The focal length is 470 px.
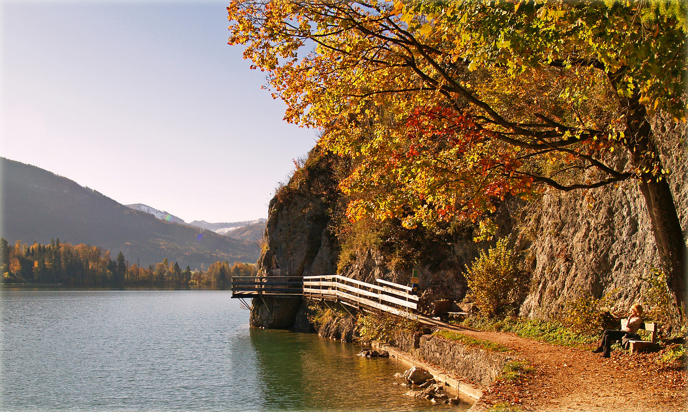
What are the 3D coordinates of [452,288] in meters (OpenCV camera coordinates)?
(4.46, 3.40, 19.23)

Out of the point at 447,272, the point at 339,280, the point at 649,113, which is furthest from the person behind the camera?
the point at 339,280

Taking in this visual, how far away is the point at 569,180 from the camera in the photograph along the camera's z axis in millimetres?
15125

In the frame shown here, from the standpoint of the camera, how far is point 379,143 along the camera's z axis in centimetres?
1116

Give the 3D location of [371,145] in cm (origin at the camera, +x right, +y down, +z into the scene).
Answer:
(66, -148, 1141)

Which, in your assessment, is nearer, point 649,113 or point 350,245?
point 649,113

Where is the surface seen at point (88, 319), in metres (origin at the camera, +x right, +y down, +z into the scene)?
(-19.14, 8.48, 35.06)

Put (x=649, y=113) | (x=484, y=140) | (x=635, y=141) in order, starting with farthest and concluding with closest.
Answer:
(x=484, y=140)
(x=635, y=141)
(x=649, y=113)

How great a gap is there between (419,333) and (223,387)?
6.50 metres

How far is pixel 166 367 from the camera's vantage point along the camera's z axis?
1653 cm

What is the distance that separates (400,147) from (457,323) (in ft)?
25.7

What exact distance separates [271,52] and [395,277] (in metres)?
14.1

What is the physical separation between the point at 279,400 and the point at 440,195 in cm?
676

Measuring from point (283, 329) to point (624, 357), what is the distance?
70.1 feet

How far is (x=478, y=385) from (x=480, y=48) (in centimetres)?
791

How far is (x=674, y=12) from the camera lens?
528cm

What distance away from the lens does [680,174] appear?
10.7m

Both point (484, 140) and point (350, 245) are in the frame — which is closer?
point (484, 140)

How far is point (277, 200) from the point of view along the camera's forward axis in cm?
3272

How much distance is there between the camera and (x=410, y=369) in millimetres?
13602

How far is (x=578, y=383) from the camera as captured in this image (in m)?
8.41

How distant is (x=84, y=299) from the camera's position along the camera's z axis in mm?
63094

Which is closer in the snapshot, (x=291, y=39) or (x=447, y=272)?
(x=291, y=39)
